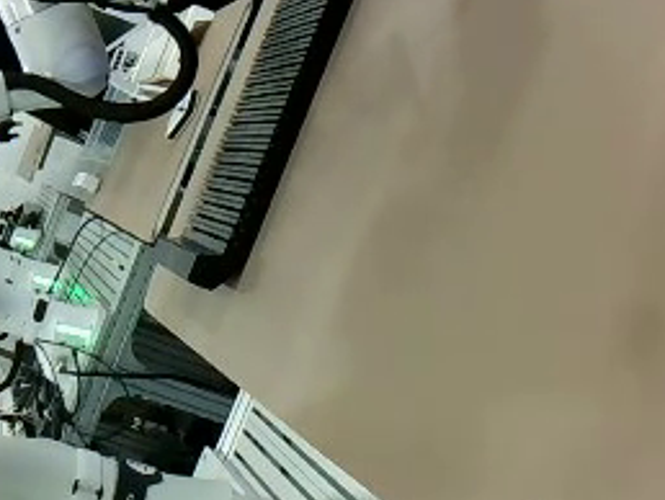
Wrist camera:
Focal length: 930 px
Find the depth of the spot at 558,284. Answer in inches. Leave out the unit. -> 18.6
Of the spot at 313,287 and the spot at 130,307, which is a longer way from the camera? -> spot at 130,307
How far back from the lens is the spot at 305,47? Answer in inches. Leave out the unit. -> 35.7
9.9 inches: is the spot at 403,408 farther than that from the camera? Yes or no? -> Yes.
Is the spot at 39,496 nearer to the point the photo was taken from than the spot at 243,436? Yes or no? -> Yes.
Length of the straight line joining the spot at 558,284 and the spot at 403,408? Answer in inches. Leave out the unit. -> 5.4
